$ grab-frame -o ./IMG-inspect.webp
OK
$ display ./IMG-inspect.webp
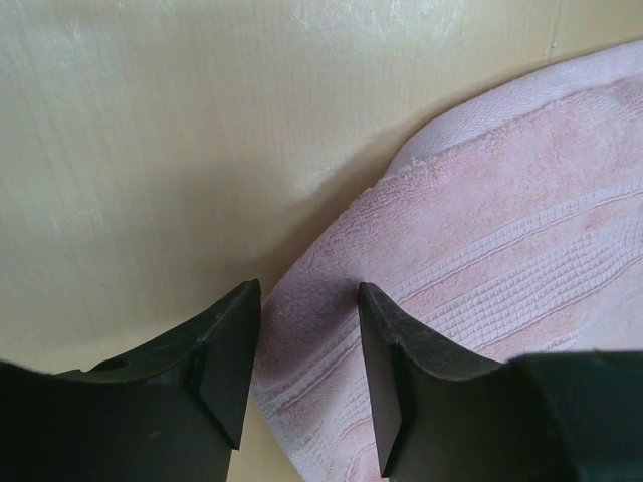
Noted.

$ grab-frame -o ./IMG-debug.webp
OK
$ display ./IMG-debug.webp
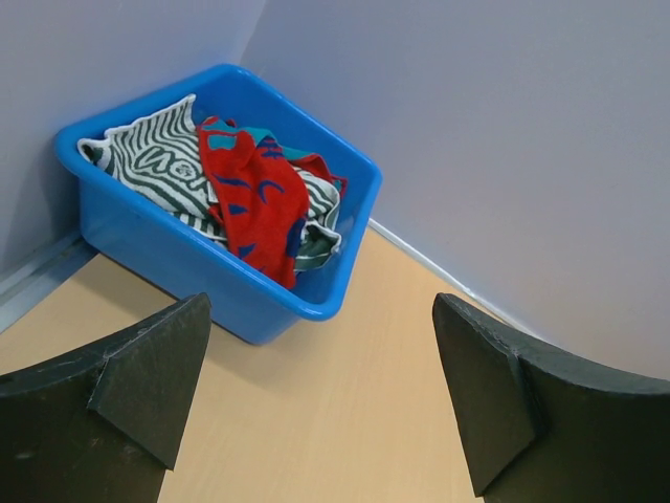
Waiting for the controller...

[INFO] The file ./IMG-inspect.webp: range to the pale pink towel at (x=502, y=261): 0.17m.
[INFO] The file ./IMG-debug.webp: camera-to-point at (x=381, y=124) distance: 0.72m.
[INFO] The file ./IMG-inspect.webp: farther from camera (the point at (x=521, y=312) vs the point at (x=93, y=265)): The point at (x=521, y=312).
